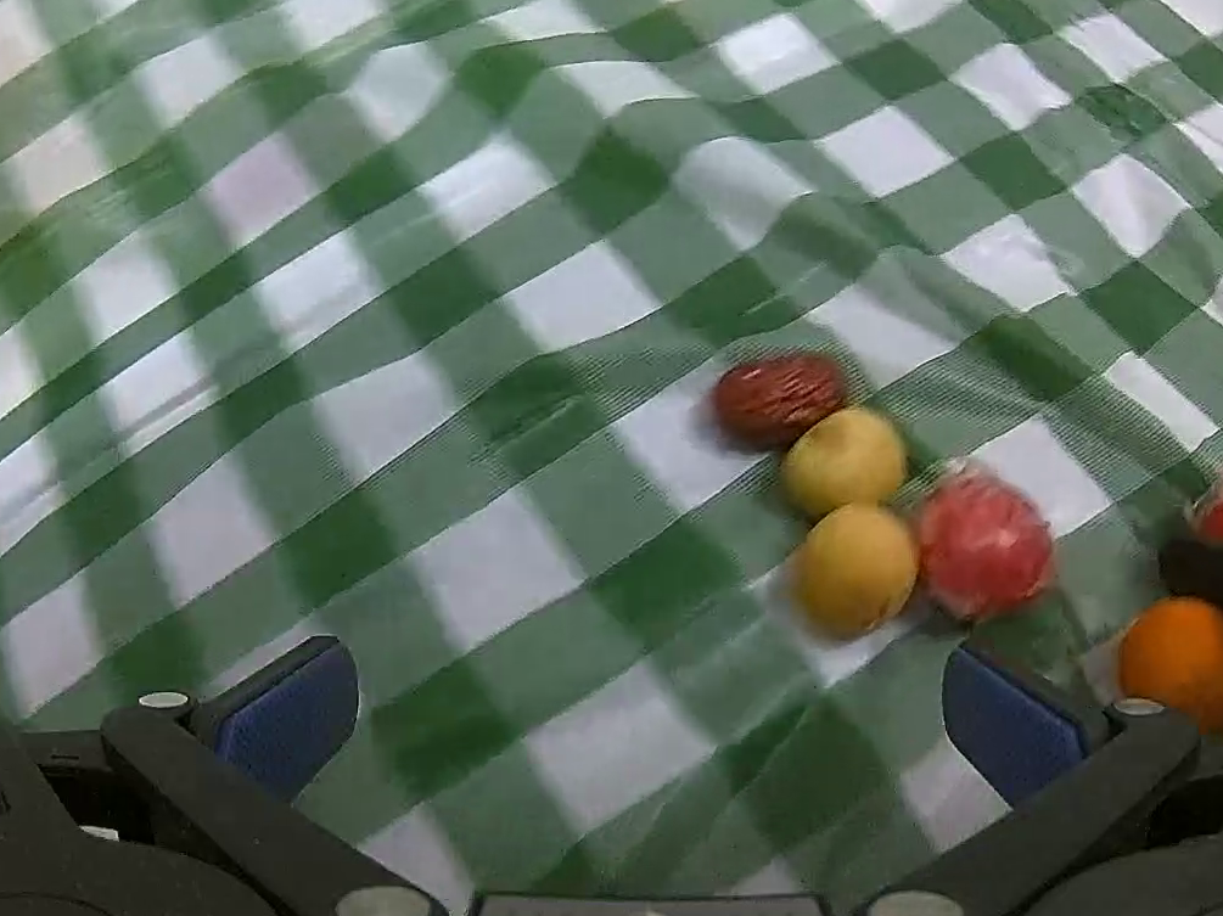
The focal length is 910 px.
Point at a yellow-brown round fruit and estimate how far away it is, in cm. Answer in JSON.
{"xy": [854, 573], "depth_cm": 18.3}
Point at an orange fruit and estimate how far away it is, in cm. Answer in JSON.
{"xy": [1179, 656], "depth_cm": 15.6}
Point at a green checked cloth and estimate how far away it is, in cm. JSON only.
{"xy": [287, 84], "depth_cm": 29.6}
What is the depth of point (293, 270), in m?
0.271
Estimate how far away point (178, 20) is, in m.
0.283
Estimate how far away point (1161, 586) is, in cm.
18.5
